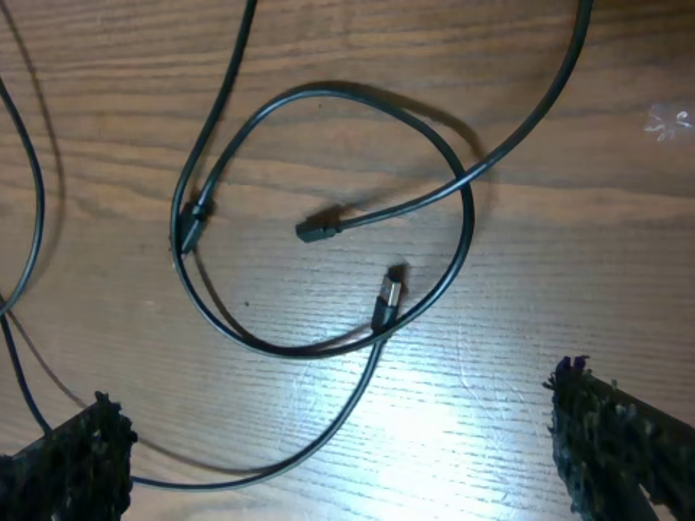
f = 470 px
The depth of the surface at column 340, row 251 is 10 in.
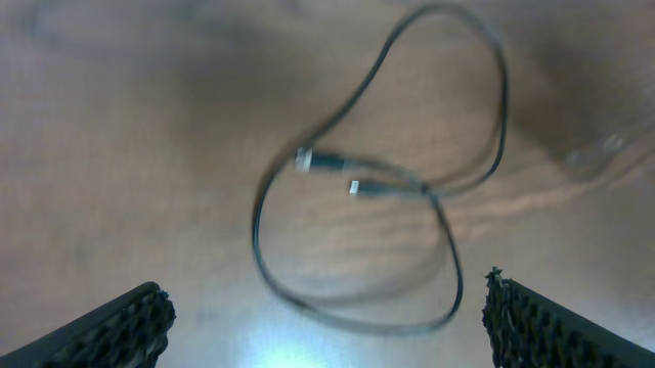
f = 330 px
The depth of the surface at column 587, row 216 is 14 in.
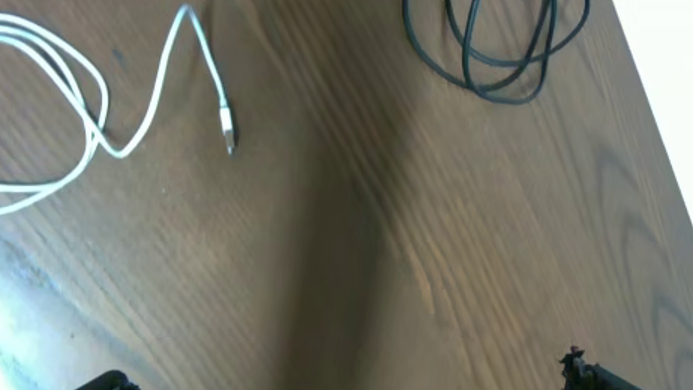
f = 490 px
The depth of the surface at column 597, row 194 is 19 in.
